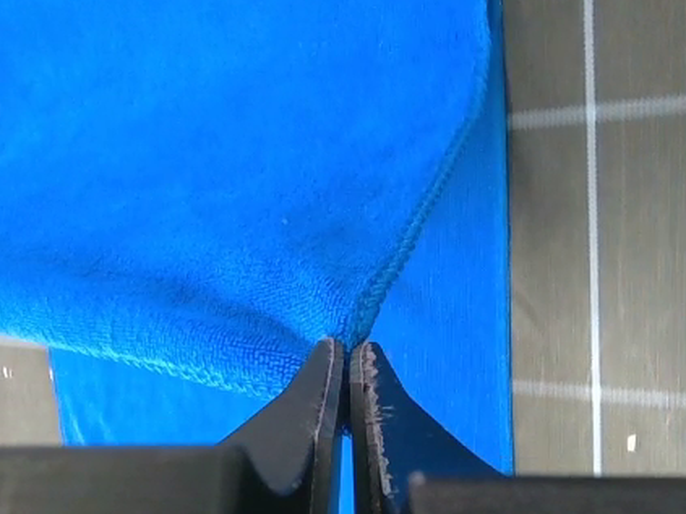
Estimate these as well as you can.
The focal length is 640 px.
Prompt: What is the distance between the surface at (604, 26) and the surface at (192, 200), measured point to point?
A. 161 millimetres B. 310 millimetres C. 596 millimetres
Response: A.

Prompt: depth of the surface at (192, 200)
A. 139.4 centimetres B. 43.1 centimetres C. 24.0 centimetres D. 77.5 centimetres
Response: C.

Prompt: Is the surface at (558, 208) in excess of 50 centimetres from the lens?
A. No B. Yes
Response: A.

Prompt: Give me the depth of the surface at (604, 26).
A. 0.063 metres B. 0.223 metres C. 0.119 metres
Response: B.

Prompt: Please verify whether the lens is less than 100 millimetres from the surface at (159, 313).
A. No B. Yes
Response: A.

